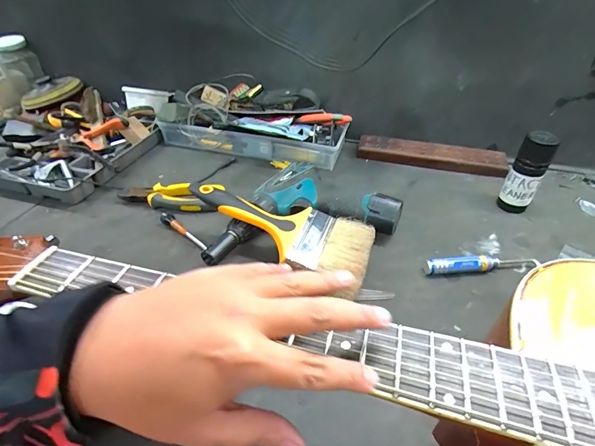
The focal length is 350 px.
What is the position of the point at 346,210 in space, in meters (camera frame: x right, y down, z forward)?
(0.064, -0.017, 0.456)

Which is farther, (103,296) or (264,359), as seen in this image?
(103,296)

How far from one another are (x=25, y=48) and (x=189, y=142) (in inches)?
17.33

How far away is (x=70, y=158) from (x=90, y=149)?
3.5cm

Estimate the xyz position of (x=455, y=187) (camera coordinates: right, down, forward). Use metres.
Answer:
(0.257, -0.058, 0.564)

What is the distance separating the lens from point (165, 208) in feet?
1.646

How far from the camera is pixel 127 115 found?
63.7cm

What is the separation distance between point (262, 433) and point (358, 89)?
55.9cm

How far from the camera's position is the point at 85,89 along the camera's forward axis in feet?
2.234

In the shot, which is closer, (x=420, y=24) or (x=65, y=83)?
(x=420, y=24)

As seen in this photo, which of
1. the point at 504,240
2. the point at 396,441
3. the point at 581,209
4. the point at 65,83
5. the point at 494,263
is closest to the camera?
the point at 396,441

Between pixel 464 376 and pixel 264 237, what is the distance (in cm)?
26.9

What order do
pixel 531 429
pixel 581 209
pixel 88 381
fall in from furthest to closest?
pixel 581 209 > pixel 531 429 > pixel 88 381

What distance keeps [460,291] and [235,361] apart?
322 millimetres

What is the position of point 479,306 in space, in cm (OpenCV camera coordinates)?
(20.2, 9.3, 38.5)

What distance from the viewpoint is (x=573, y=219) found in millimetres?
492

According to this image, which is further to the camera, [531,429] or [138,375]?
[531,429]

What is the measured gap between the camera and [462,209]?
1.701 ft

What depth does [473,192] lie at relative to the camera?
55.5cm

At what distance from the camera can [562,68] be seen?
1.676 ft

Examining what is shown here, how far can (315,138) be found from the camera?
0.600 meters

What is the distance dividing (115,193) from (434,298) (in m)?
0.469

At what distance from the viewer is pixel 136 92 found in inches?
26.68
